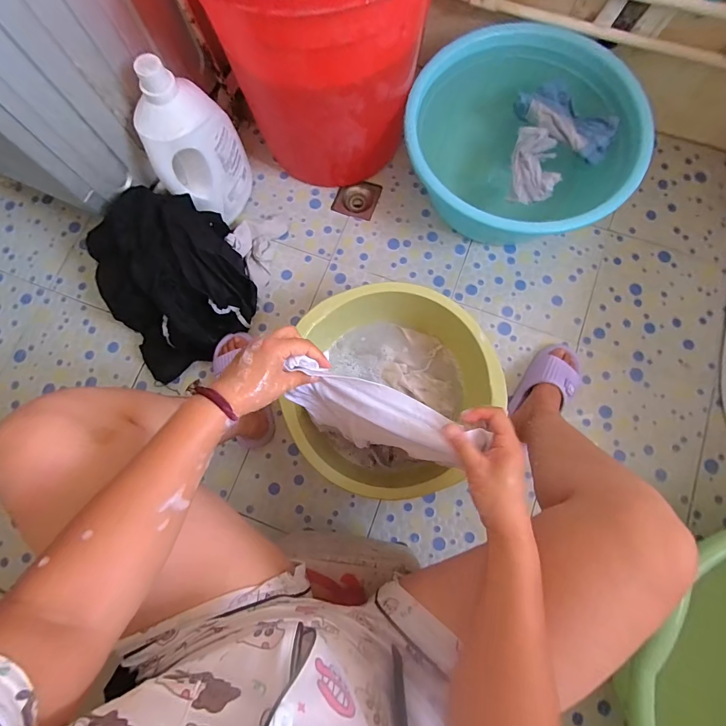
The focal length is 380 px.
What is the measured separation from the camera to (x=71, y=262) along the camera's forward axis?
36.04 inches

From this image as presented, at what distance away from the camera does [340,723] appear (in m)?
0.268

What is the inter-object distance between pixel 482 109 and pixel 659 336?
2.061ft

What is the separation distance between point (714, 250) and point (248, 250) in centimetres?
107.4

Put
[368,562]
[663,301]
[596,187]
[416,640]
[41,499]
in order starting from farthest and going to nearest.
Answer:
[663,301]
[596,187]
[368,562]
[416,640]
[41,499]

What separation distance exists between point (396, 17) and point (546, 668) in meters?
0.806

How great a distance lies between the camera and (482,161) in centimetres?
84.8

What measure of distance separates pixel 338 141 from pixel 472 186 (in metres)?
0.328

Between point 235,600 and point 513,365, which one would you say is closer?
point 235,600

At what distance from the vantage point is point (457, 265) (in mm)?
888

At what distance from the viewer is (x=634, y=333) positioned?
840 mm

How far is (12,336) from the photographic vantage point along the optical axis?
2.867ft

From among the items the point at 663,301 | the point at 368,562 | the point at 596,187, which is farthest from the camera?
the point at 663,301

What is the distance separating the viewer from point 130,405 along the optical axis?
1.519 ft

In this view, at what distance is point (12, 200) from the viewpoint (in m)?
0.944

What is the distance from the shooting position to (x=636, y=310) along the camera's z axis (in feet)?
2.794

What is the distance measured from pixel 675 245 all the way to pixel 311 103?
866mm

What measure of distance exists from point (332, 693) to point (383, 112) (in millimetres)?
859

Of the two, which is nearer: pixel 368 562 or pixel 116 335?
pixel 368 562

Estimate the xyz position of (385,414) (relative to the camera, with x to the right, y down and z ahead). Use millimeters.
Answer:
(26, 59, 436)

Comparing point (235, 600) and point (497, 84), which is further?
point (497, 84)

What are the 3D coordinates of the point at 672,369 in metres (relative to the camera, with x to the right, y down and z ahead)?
(0.673, 0.015, 0.820)

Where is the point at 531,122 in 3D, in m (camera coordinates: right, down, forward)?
(0.350, -0.499, 0.783)
